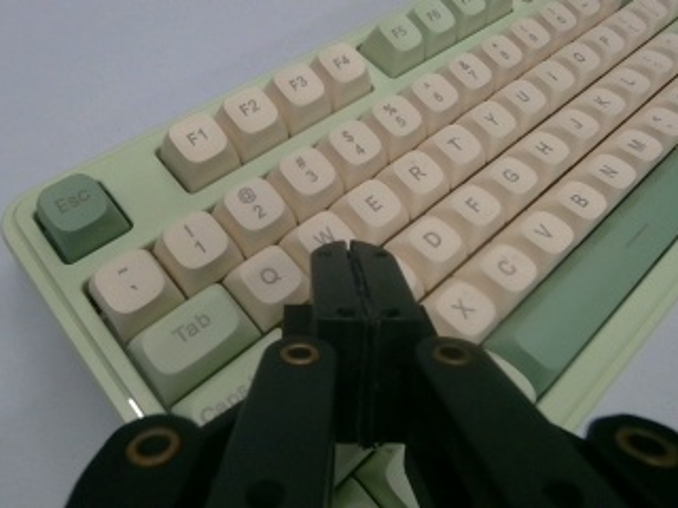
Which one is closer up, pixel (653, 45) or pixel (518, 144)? Pixel (518, 144).
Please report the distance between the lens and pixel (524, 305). 130mm.
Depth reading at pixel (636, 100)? 179mm.
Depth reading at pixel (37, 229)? 115mm.
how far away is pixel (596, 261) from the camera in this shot 137mm.
